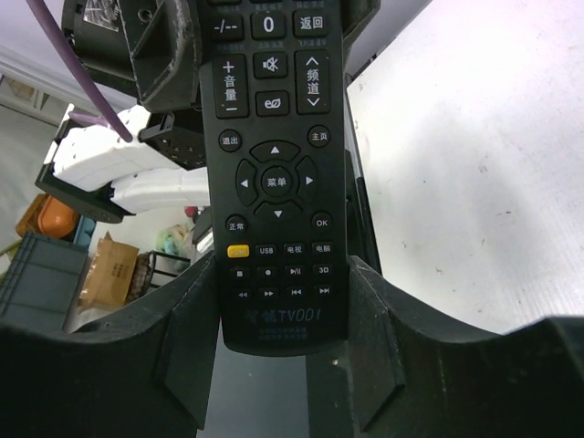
point (337,373) depth (from camera): 398 millimeters.
depth to point (184,398): 92 millimeters.
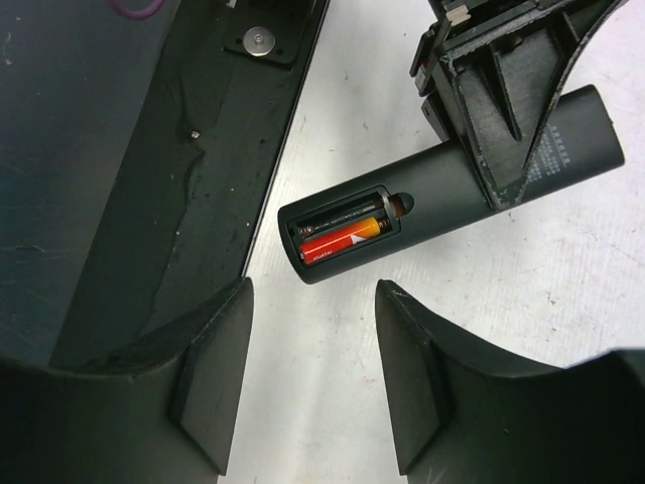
point (194,265) depth (from camera): 342 millimeters.
depth to point (412,225): 208 millimeters.
